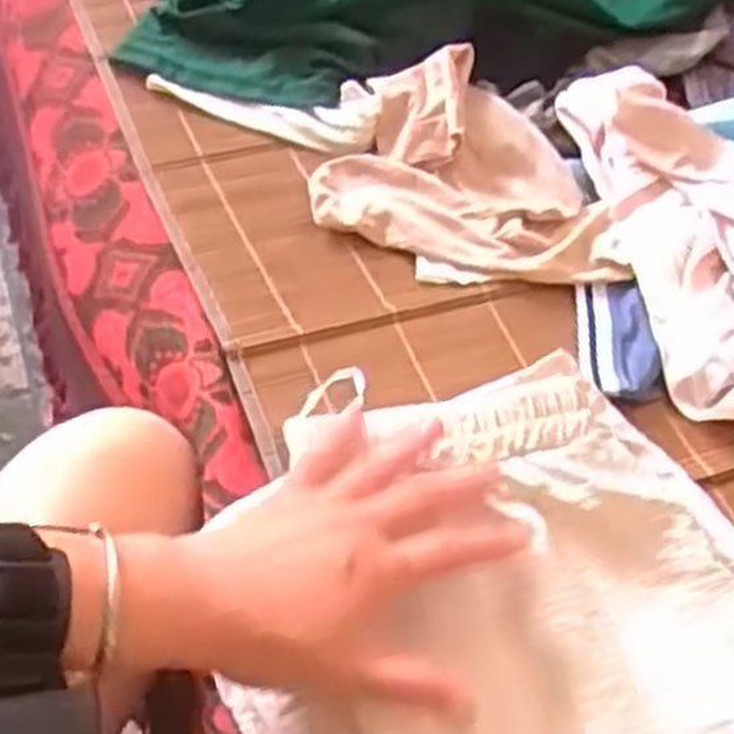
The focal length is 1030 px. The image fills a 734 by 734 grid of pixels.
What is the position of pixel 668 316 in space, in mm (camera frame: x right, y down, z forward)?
(182, -31, 644)

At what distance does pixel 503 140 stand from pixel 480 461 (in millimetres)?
274

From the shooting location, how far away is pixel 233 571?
44.6cm

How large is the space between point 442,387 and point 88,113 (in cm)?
32.6

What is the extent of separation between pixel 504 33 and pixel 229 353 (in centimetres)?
32.5

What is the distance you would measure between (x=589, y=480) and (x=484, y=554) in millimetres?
91

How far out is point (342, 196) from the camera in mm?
678

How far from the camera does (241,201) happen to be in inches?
26.82

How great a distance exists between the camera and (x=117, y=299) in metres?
0.63

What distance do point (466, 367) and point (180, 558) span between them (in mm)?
245

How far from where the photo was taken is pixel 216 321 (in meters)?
0.61

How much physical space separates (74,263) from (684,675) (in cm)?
43.7

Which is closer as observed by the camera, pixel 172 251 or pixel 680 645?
pixel 680 645

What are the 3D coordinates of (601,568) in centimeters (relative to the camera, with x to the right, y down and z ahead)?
(11.8, 10.3, 53.6)

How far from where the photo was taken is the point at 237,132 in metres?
0.72

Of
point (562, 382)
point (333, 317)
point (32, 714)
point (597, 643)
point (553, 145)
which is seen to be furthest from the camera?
point (553, 145)

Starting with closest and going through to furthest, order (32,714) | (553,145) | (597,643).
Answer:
(32,714)
(597,643)
(553,145)

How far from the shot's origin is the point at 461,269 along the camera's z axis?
66.3 centimetres

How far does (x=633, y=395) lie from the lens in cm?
62.3

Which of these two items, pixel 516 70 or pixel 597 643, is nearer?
pixel 597 643

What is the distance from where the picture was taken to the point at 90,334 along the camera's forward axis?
25.58 inches

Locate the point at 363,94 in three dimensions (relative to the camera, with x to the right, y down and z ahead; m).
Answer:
(-0.003, -0.193, 0.725)

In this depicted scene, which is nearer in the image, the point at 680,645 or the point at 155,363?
the point at 680,645
